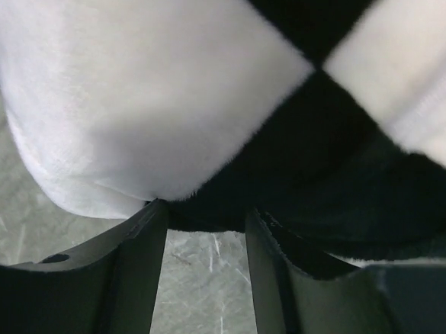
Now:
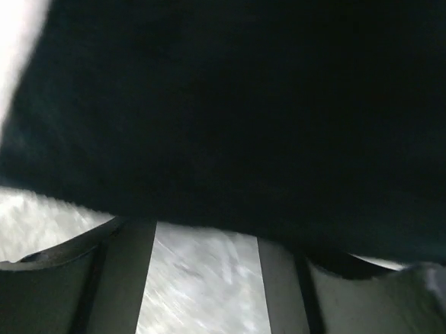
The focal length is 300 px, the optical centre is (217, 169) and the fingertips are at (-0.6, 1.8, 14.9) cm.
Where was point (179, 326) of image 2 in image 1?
[169, 306]
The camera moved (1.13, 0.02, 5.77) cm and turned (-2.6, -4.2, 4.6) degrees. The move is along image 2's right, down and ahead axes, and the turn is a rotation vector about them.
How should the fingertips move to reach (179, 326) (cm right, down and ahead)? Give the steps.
Match in image 1: (169, 306)
Lens distortion: small
With the camera's turn undone = (169, 306) rotated by (2.6, 4.2, -4.6) degrees = (202, 291)
Shift in y = 291 - 326 = -35 px
Pixels from centre = 291 - 169 = 122 px
Depth = (focal length * move down - pixels from centre * move ahead) / shift = (300 * 0.02 - 122 * 5.77) / (-35) = (6 - 703.94) / (-35) = -697.94 / (-35) = 19.9 cm
Right of the camera = (x - centre x) * depth / focal length = (179 - 217) * 19.9 / 300 = -2.5 cm
Down from the camera = (y - centre y) * depth / focal length = (326 - 169) * 19.9 / 300 = 10.4 cm
From the fingertips = (right, down, depth) - fingertips = (-2.5, 10.4, 19.9) - (-0.6, 1.8, 14.9) = (-1.9, 8.6, 5.0) cm
Would the fingertips close on that exact spot? no
